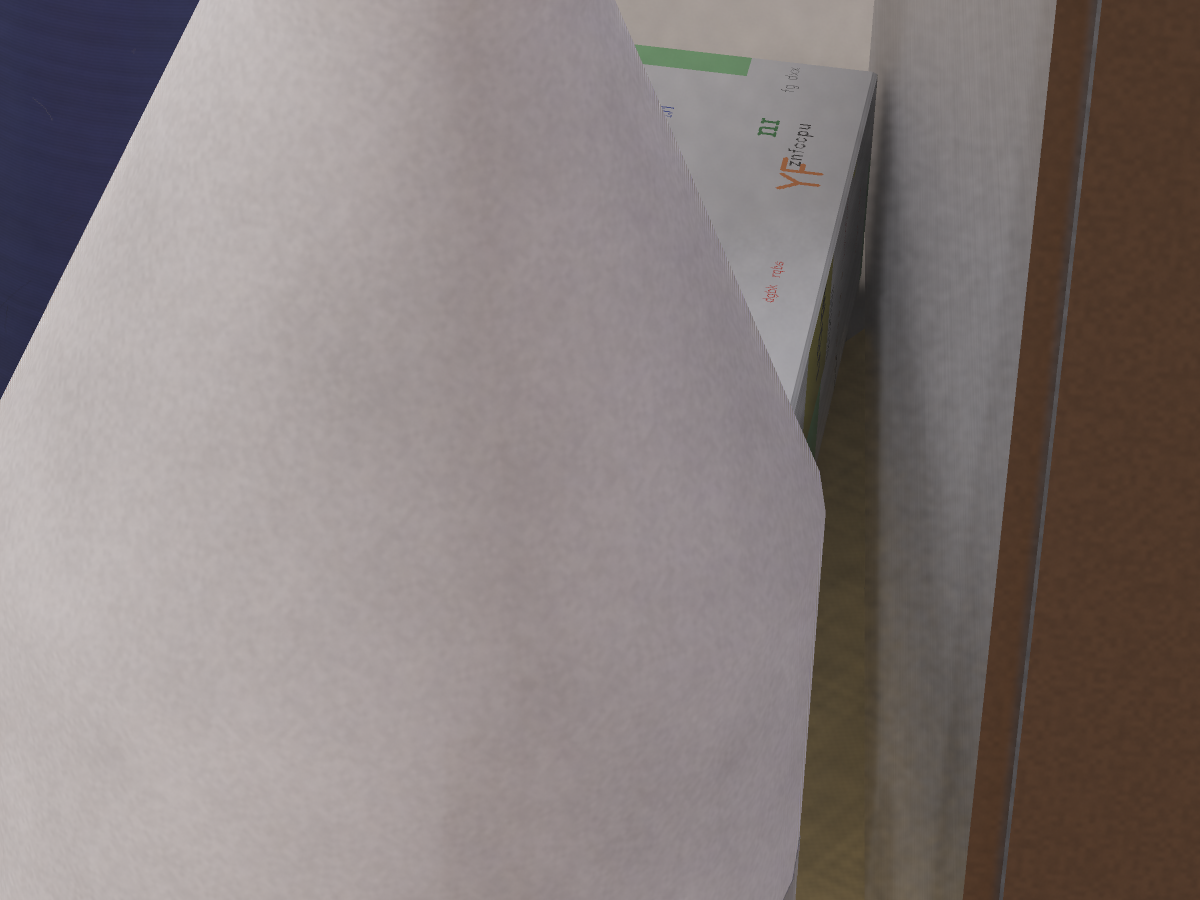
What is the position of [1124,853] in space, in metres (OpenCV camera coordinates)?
(0.050, 0.038, 0.467)

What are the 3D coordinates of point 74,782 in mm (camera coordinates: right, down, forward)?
(-45, 28, 420)

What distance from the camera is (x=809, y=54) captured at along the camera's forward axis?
0.906m

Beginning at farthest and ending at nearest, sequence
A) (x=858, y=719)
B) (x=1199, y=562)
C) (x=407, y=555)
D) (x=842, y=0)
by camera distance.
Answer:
(x=842, y=0) > (x=858, y=719) > (x=1199, y=562) > (x=407, y=555)

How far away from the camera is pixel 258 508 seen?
1.322 ft

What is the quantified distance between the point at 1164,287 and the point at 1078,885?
67mm

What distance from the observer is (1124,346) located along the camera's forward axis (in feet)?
1.433

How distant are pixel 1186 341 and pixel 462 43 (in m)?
0.079

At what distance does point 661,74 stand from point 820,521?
15.12 inches

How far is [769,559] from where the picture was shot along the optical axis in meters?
0.421

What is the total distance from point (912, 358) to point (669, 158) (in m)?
0.235

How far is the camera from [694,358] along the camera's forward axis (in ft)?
1.358

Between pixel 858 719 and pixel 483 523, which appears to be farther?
pixel 858 719

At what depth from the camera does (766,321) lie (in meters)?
0.746

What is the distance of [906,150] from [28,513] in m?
0.305

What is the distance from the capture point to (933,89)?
635 millimetres

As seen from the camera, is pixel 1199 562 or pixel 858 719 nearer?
pixel 1199 562

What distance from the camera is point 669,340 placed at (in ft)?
1.348

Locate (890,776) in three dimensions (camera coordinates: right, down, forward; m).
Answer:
(0.038, 0.042, 0.638)

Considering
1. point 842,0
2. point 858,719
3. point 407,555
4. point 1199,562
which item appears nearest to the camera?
point 407,555

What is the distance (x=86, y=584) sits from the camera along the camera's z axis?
412 millimetres

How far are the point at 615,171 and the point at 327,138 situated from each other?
0.082 ft
